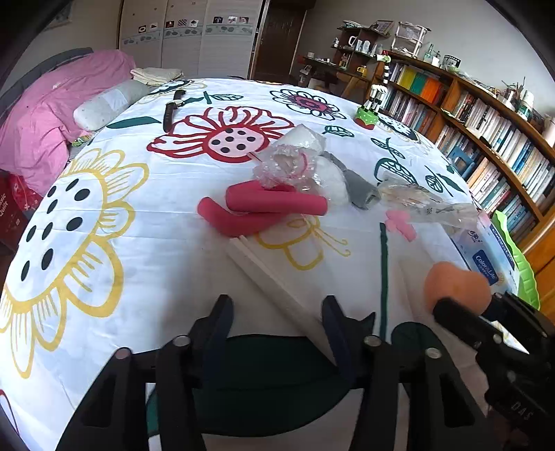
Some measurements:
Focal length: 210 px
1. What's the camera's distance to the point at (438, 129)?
826mm or so.
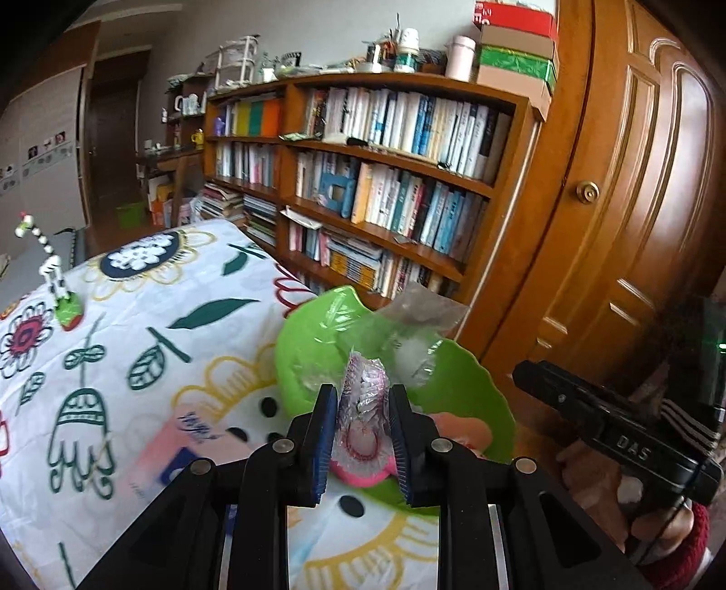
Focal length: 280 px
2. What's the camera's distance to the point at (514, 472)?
63mm or so.
